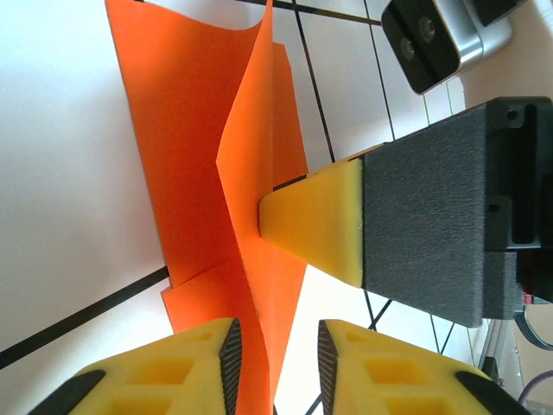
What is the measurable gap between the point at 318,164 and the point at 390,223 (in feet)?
0.362

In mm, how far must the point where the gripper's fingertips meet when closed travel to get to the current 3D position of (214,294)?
46

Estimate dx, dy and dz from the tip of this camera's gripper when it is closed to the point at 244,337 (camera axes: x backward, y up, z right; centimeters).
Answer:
(-4.7, -1.9, -1.4)

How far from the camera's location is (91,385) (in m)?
0.060

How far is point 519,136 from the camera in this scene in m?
0.089

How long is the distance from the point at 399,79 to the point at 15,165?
29.6cm

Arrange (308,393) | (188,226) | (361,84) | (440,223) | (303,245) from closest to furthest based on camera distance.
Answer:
(440,223), (303,245), (188,226), (308,393), (361,84)

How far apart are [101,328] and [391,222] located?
0.089m

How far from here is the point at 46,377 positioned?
90 mm

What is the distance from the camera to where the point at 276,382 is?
0.507 feet

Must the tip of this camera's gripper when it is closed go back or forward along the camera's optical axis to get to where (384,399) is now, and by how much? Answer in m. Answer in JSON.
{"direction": "back", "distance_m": 0.036}

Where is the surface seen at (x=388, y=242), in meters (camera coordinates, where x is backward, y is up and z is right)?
(-0.089, -0.009, 0.030)

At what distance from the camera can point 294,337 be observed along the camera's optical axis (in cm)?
16.7

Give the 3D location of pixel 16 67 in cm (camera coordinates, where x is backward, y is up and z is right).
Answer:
(-9.1, 3.8, -6.9)

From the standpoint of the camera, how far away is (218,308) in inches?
5.25

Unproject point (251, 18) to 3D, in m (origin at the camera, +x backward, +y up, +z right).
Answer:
(-0.161, 0.091, -0.011)

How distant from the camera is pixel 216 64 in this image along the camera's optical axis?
0.142 metres

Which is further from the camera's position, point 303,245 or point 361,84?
point 361,84

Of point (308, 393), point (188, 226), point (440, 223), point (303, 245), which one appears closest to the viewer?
point (440, 223)

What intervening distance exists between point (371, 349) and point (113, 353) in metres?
0.078

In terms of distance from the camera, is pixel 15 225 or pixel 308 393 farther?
pixel 308 393

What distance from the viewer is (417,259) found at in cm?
8.6

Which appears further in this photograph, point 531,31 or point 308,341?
point 308,341

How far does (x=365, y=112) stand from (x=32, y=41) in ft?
0.665

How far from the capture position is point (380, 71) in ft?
0.890

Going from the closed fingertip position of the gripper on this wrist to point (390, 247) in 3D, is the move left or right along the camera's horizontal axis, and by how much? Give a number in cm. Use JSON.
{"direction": "right", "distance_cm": 2.9}
